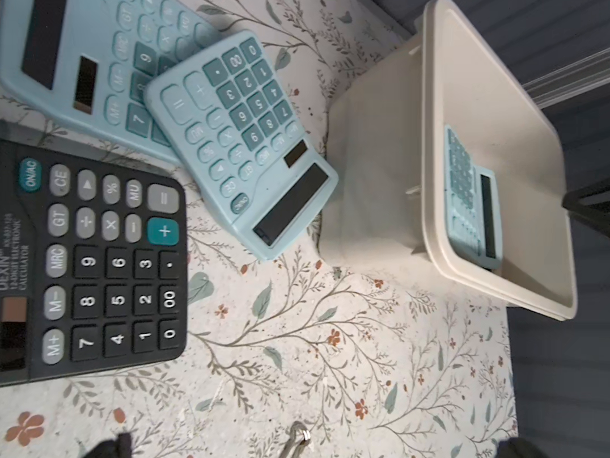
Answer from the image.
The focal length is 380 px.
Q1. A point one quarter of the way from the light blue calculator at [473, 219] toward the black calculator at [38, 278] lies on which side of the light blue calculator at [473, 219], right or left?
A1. Left.

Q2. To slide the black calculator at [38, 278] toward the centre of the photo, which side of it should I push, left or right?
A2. Left.

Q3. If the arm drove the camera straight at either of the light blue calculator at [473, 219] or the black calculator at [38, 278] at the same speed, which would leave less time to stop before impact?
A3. The black calculator.

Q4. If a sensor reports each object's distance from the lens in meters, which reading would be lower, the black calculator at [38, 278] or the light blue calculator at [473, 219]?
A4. The black calculator.

